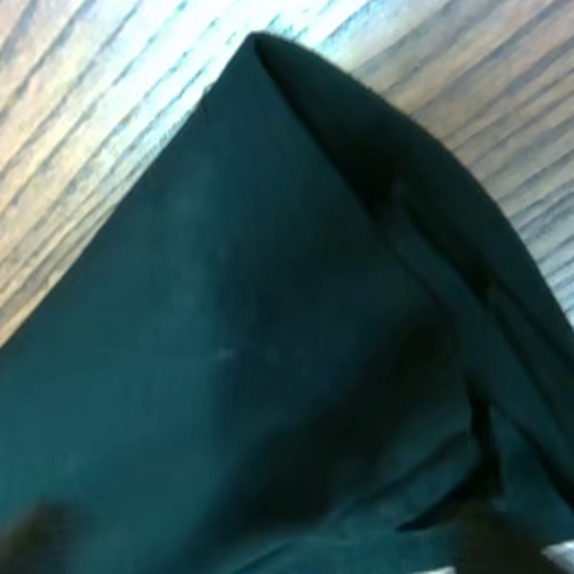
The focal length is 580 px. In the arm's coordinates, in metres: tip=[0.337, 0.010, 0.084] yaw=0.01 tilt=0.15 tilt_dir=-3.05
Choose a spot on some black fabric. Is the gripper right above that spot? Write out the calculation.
Black fabric: pixel (295, 373)
Going straight down, the gripper lands at: (307, 306)
Error right in the image ≈ -0.003 m
Error up in the image ≈ -0.023 m
Image right, in the arm's axes = (cos(yaw), sin(yaw)) = (cos(0.01), sin(0.01)) = (1.000, 0.010)
Image up, in the arm's axes = (-sin(yaw), cos(yaw)) = (-0.010, 1.000)
Move = error right · image right + error up · image up = -0.003 · (1.000, 0.010) + (-0.023) · (-0.010, 1.000) = (-0.003, -0.023) m
Target = tip + move = (0.337, 0.010) + (-0.003, -0.023) = (0.334, -0.013) m
Length of the move = √((-0.003)² + (-0.023)²) = 0.023 m
Lined up (within 0.02 m)? 0.023 ≥ 0.02, so no
